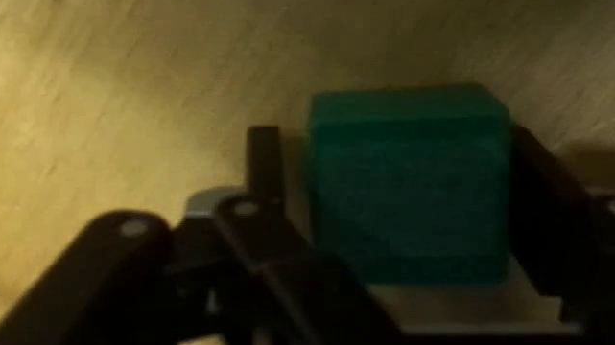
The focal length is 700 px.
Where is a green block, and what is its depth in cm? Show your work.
Position in the image: (412, 193)
Opposite edges: (307, 183), (508, 187)
Size in pixels = √((508 - 307)² + (187 - 183)²) = 201 px
True size ≈ 4.1 cm
Distance = focal length · true size / size in pixels = 700 · 4.1 / 201 = 14.3 cm
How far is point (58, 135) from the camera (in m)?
0.18
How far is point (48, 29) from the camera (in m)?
0.18
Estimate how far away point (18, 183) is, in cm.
18.6
